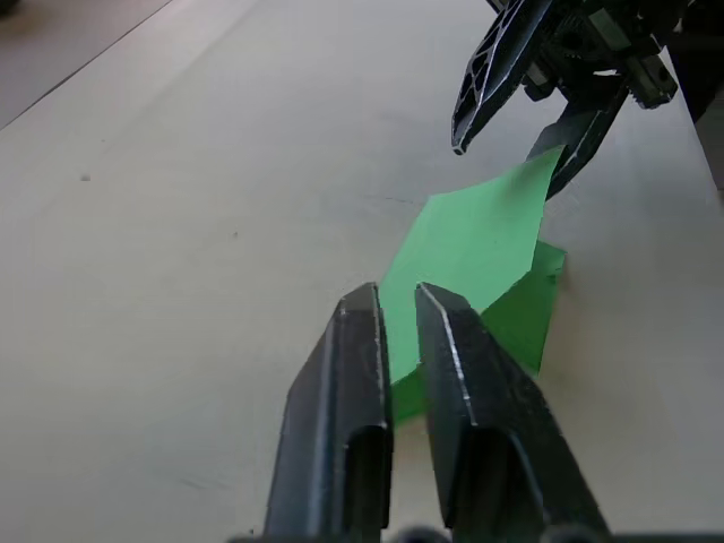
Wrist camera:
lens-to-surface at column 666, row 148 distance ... 276 mm
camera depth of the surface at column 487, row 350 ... 71 mm
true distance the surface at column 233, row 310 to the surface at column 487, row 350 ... 121 mm
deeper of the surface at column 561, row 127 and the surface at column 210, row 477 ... the surface at column 561, row 127
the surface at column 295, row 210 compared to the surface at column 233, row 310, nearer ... the surface at column 233, row 310
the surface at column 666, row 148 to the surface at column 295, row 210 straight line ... 238 mm
